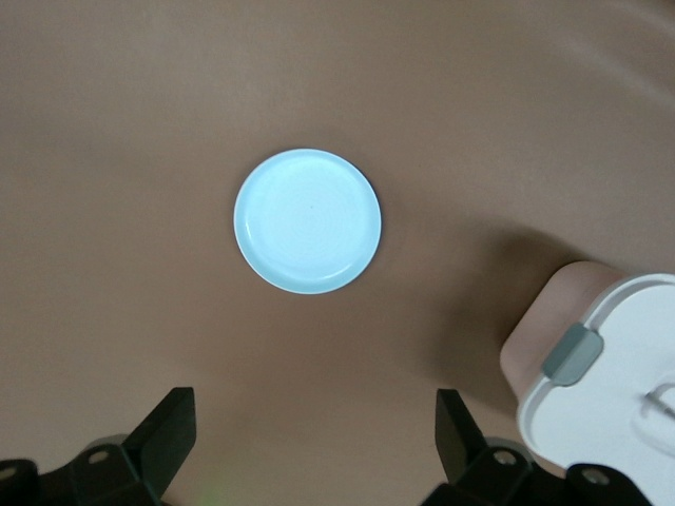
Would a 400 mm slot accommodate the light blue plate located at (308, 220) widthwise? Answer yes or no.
Yes.
